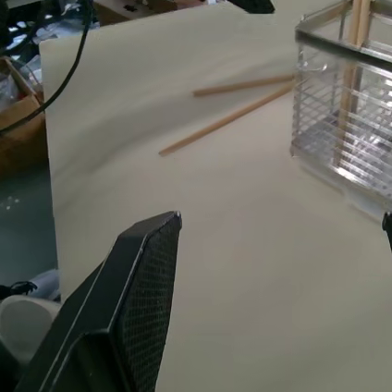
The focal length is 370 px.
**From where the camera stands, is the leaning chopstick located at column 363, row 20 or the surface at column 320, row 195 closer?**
the leaning chopstick located at column 363, row 20

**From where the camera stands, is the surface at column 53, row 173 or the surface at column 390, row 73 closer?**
the surface at column 390, row 73

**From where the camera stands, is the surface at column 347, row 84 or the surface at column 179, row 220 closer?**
the surface at column 179, row 220

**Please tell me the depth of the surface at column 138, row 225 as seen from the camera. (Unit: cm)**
~8.9cm

